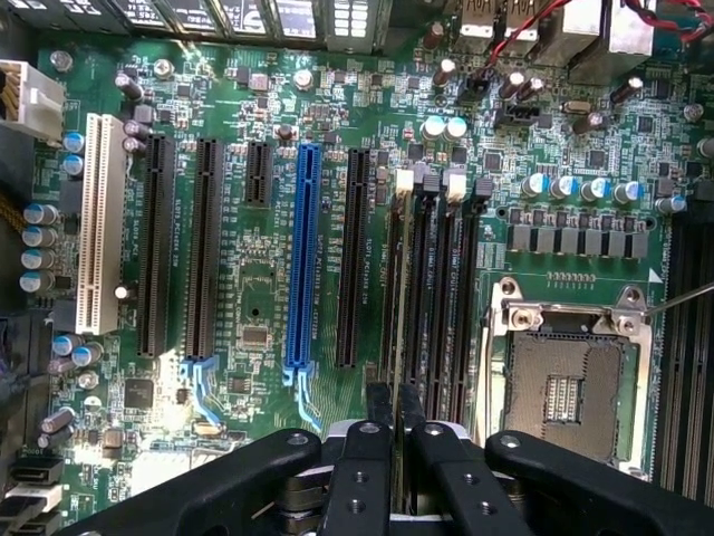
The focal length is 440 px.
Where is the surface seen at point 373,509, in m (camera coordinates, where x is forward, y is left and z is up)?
(0.075, -0.003, -0.041)

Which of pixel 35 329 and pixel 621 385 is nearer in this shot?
pixel 35 329

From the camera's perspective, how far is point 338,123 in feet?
0.604

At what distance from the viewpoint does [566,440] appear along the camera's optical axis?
0.621 feet

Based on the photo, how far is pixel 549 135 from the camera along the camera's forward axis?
0.188m

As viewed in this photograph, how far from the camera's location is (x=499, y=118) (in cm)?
18.3

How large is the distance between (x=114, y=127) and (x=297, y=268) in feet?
0.291

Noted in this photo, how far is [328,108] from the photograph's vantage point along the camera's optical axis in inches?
7.23

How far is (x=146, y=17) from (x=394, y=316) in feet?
0.502

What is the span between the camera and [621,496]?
0.266ft

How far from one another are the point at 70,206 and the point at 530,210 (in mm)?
190

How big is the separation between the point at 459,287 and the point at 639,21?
0.118 m

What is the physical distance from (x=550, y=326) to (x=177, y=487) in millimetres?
159

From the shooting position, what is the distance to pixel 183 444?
18.3cm

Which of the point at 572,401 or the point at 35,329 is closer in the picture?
the point at 35,329

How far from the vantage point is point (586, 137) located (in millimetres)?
188

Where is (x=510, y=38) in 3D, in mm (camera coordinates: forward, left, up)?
(155, -55, 83)

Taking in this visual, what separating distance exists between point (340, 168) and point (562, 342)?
0.396 feet

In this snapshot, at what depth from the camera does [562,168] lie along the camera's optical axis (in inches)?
7.41

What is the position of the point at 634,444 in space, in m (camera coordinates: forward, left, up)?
(0.192, -0.123, -0.076)
